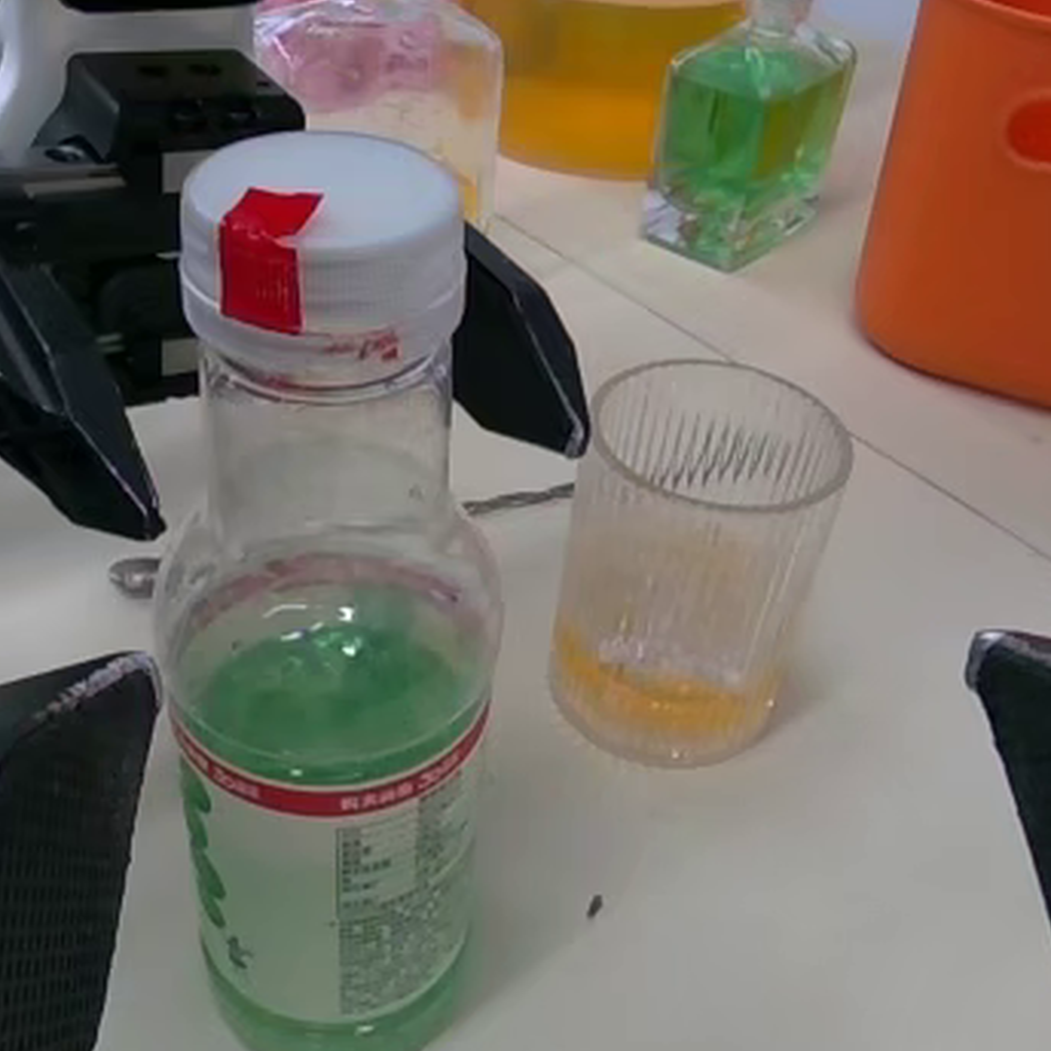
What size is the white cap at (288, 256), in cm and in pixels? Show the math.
Physical size ≈ 3.8 cm
Opposite edges: (181, 256), (462, 256)
Size in pixels = 462 - 181 = 281 px
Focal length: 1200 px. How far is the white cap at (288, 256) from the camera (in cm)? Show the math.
Depth = focal length · physical size / size in pixels = 1200 · 3.8 / 281 = 16.2 cm
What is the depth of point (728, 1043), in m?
0.281
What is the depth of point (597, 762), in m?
0.343
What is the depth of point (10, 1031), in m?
0.072
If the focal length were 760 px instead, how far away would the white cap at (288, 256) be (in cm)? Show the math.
Depth = focal length · physical size / size in pixels = 760 · 3.8 / 281 = 10.3 cm
